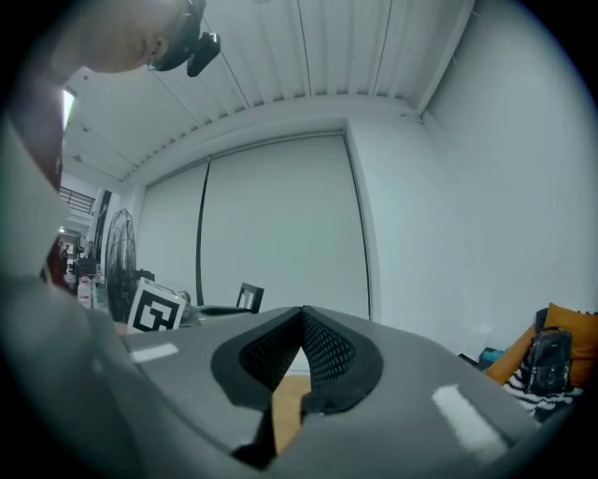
1. which is deeper the point at (199, 195) or the point at (278, 247)
The point at (199, 195) is deeper.
2. Distance of the point at (317, 212) from the lens?
The point at (317, 212) sits about 1.26 metres away.
3. I need to know if the point at (262, 214) is closer than 2.8 metres to the camera. Yes or no?
yes
4. Next, the distance between the point at (317, 212) and the point at (278, 247).
About 0.47 metres.
5. depth of the point at (331, 226)
It's roughly 1.22 metres from the lens.
6. i need the depth for the point at (249, 119)
It's 1.29 metres away.
